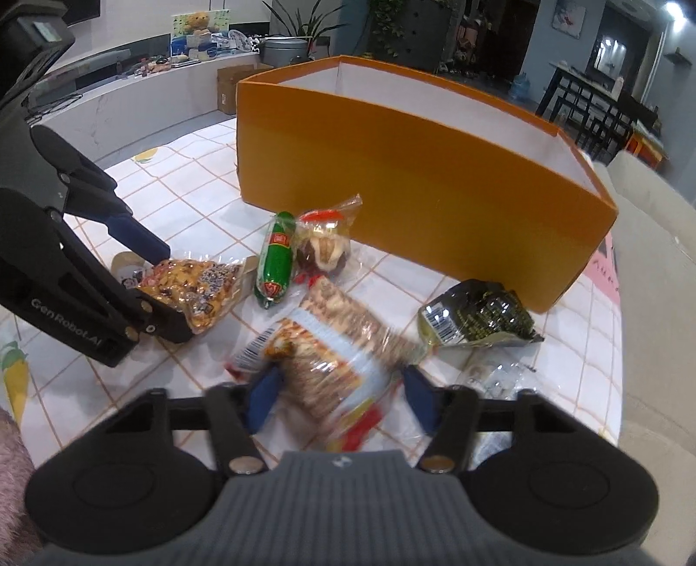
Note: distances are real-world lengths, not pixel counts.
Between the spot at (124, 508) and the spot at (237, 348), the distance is 15 centimeters.
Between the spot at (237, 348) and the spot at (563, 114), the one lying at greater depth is the spot at (563, 114).
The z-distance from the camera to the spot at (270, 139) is 22 centimeters.
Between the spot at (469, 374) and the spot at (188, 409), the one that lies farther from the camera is the spot at (469, 374).
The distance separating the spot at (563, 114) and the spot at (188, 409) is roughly 482 centimeters.
